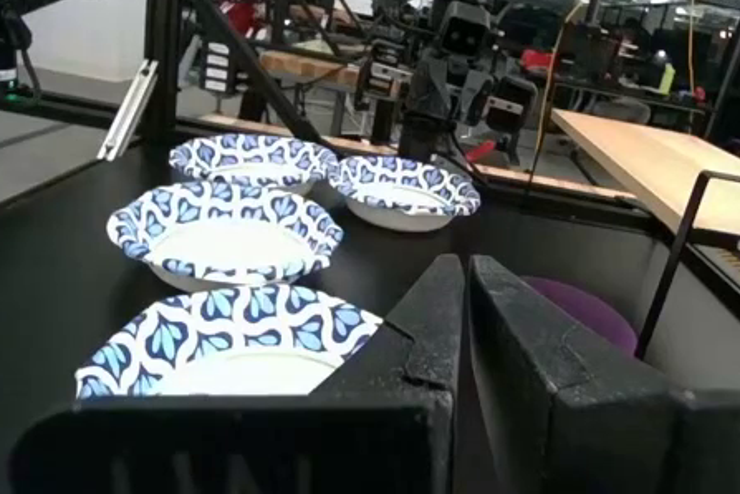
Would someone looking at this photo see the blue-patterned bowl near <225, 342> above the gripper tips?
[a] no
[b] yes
a
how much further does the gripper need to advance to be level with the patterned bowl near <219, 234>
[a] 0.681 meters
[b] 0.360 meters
b
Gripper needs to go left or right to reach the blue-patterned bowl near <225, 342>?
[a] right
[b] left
b
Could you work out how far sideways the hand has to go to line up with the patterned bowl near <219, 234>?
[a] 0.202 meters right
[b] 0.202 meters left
b
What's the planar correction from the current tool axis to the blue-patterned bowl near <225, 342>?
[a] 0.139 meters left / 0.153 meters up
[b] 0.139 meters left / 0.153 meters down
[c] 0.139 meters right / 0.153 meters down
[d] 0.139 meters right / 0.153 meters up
b
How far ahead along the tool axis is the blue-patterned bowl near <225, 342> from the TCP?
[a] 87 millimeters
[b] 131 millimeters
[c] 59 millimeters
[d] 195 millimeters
d
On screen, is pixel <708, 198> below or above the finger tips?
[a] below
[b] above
b
